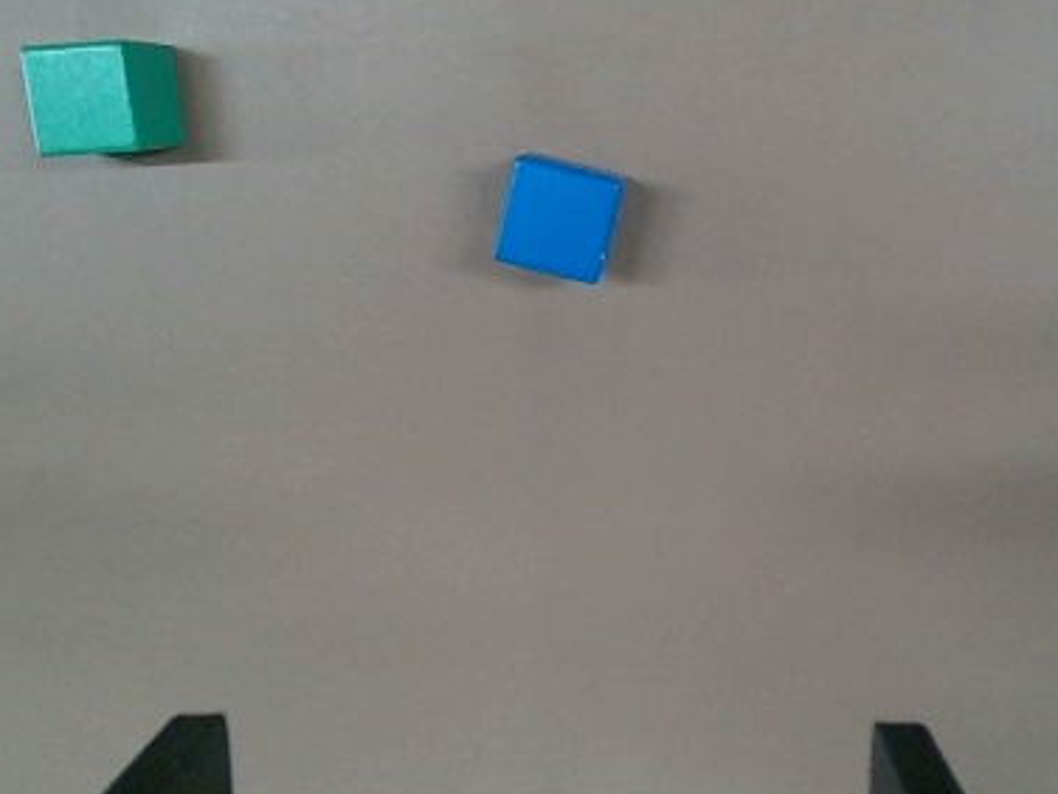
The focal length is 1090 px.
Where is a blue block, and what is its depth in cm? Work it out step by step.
Pixel: (561, 206)
Endpoints: (504, 205), (611, 231)
Span in the image = √((611 − 504)² + (231 − 205)²) = 110 px
Physical span ≈ 5.0 cm
Depth = focal length × physical span / span in the image = 1090 × 5.0 / 110 = 49.5 cm
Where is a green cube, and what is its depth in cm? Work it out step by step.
Pixel: (105, 94)
Endpoints: (98, 43), (107, 152)
Span in the image = √((107 − 98)² + (152 − 43)²) = 109 px
Physical span ≈ 4.9 cm
Depth = focal length × physical span / span in the image = 1090 × 4.9 / 109 = 49.0 cm
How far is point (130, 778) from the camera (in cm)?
12.9
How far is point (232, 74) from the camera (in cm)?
54.0
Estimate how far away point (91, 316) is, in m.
0.57
